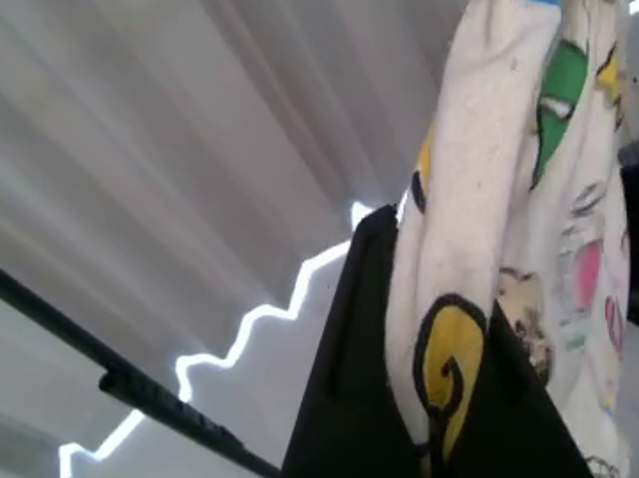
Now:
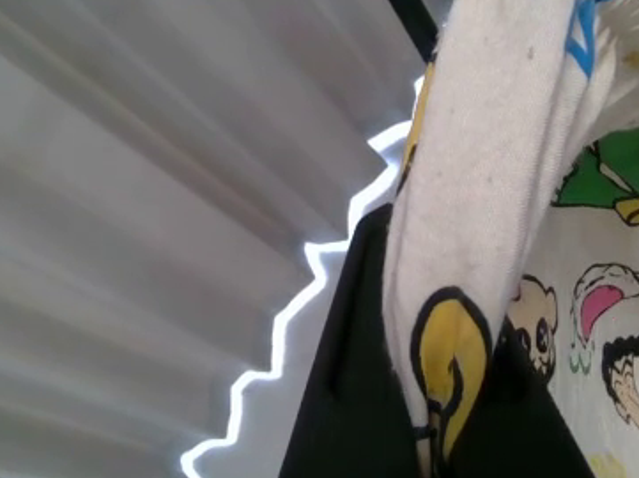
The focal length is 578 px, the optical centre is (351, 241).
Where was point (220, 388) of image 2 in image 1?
[236, 312]
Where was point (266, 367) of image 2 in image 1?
[284, 305]
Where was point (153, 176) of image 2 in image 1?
[247, 95]
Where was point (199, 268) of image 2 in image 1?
[256, 194]
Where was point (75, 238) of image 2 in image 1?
[161, 129]
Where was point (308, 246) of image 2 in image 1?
[358, 209]
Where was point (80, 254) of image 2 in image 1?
[161, 145]
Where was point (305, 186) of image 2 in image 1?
[376, 152]
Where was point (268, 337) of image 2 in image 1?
[294, 278]
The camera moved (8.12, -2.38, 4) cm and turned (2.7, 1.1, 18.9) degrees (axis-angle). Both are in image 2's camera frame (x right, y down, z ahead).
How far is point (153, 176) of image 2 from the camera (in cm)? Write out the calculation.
Match in image 1: (247, 95)
Lens distortion: small
With the camera's turn undone = (247, 95) rotated by (-2.7, -1.1, -18.9) degrees = (200, 166)
Disparity in x = 200 - 153 = 47 px
Pixels from centre = 200 - 351 = -151 px
Depth = (focal length * move right - pixels from centre * move ahead) / disparity = (578 * 8.12 - (-151) * 4) / 47 = (4693.36 - (-604)) / 47 = 5297.36 / 47 = 112.7 cm
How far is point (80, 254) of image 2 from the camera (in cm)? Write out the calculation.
Match in image 1: (161, 145)
Lens distortion: small
With the camera's turn undone = (161, 145) rotated by (-2.7, -1.1, -18.9) degrees = (133, 240)
Disparity in x = 133 - 80 = 53 px
Pixels from centre = 133 - 351 = -218 px
Depth = (focal length * move right - pixels from centre * move ahead) / disparity = (578 * 8.12 - (-218) * 4) / 53 = (4693.36 - (-872)) / 53 = 5565.36 / 53 = 105.0 cm
